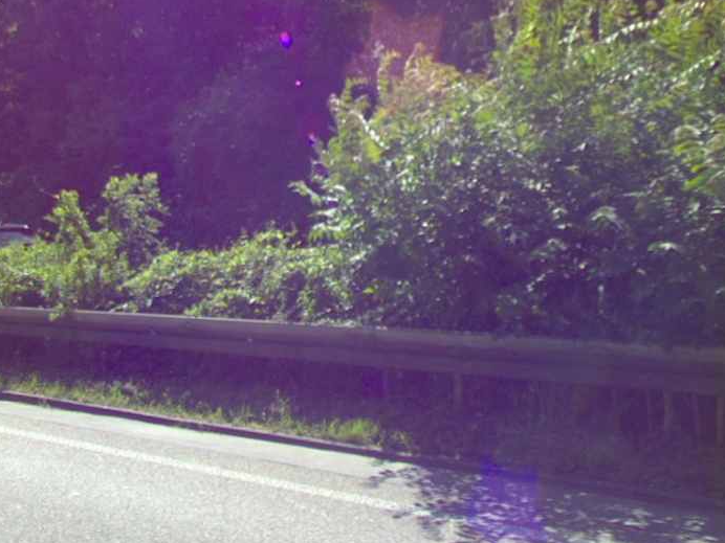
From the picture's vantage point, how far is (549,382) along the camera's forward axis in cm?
739

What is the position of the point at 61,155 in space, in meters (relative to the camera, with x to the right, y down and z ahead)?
(-12.19, -4.55, 41.69)

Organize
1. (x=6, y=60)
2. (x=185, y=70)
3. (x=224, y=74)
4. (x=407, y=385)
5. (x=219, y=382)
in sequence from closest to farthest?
(x=407, y=385) < (x=219, y=382) < (x=224, y=74) < (x=185, y=70) < (x=6, y=60)

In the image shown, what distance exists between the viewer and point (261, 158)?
32161 mm

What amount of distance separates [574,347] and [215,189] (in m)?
27.2

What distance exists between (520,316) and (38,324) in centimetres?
568

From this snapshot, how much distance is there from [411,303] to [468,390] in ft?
3.38

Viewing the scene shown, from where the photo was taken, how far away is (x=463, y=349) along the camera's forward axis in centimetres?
762

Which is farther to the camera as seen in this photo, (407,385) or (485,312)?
(407,385)

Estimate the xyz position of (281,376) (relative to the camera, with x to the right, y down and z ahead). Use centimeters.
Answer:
(-77, 96, 985)

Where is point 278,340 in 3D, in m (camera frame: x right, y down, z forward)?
(-0.72, 0.56, 8.83)

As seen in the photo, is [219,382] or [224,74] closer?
[219,382]

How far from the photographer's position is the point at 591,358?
22.8 ft

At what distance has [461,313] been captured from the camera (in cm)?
786

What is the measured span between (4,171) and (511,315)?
4058 centimetres

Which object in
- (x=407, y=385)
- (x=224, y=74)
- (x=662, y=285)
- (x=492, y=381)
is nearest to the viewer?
(x=662, y=285)

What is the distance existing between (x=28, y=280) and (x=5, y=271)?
27 cm

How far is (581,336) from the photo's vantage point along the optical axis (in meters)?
6.94

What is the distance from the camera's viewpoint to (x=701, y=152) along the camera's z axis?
676cm

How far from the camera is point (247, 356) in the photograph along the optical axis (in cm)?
947

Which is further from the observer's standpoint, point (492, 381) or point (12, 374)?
point (12, 374)

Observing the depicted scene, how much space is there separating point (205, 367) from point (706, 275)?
5.47 metres

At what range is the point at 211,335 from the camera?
367 inches
